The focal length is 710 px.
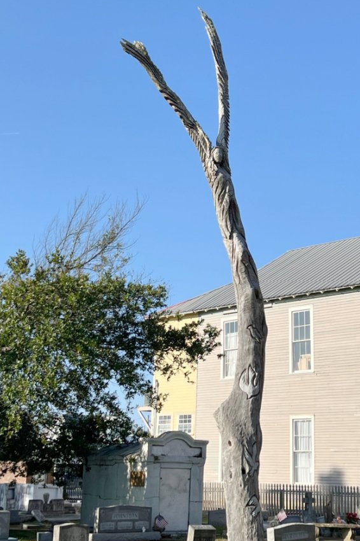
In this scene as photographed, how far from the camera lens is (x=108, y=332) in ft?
76.3

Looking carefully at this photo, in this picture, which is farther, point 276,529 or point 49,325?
point 49,325

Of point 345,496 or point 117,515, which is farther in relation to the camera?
point 345,496

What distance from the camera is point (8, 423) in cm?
2080

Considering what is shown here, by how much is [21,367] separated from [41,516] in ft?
21.8

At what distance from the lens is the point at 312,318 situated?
28376mm

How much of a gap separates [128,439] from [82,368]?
5.00m

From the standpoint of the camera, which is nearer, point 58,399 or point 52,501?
point 58,399

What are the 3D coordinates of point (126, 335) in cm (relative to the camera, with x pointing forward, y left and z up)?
(2360, 179, -217)

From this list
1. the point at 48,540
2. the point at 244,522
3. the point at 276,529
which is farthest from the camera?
the point at 48,540

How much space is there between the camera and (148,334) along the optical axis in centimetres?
2362

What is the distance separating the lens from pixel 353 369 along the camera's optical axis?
2663 centimetres

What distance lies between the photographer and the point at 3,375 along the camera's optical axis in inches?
835

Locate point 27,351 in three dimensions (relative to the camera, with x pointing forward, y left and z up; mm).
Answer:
(21075, 4534, -2395)

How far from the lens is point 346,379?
87.9 ft

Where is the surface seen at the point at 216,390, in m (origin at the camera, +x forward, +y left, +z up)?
(30.98, -1.60, -5.24)

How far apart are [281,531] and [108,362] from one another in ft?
28.7

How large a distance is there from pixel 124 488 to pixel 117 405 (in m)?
2.92

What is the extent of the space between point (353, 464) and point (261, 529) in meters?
15.7

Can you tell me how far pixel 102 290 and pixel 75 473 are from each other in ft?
23.7

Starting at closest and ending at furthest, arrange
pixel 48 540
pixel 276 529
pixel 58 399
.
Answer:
1. pixel 276 529
2. pixel 48 540
3. pixel 58 399

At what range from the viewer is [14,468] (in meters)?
24.2

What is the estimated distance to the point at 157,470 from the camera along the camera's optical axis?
70.9 ft
